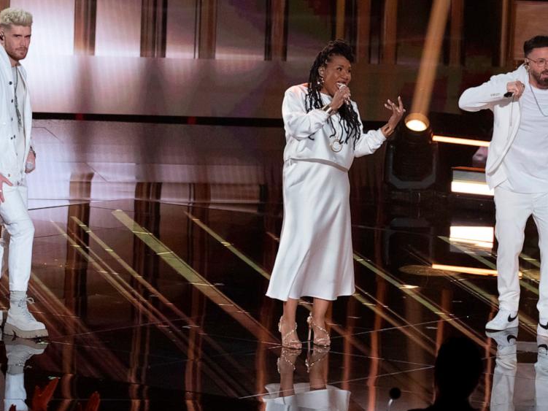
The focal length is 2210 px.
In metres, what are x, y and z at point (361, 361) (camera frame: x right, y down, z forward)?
(0.45, 0.81, 11.42)

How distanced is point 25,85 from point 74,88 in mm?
27056

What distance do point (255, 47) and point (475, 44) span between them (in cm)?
407

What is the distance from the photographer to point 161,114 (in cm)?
3958

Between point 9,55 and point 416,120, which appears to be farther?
point 416,120

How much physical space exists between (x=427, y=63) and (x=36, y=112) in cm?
723

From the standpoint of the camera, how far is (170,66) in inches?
1561

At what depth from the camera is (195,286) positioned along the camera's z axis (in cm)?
1457

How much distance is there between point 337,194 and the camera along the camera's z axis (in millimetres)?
12076

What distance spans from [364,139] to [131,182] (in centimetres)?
1135

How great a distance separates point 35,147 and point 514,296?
15.9 metres

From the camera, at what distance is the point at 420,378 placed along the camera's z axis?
427 inches

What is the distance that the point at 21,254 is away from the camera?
1185 centimetres

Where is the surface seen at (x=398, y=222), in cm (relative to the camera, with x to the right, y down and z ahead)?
(114, 15, 2023)

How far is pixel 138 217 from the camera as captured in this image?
62.9ft

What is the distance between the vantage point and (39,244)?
16624mm

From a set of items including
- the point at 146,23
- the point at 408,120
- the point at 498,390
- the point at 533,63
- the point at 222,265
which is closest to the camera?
the point at 498,390

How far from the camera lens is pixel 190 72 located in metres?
39.7

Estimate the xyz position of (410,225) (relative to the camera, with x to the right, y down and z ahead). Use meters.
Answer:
(1.23, 0.18, 19.87)

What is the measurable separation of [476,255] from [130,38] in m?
23.0

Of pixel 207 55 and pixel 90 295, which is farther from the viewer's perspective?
pixel 207 55

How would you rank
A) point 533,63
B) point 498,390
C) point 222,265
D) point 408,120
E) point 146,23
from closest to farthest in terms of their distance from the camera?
point 498,390, point 533,63, point 222,265, point 408,120, point 146,23

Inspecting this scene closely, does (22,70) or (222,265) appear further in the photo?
(222,265)
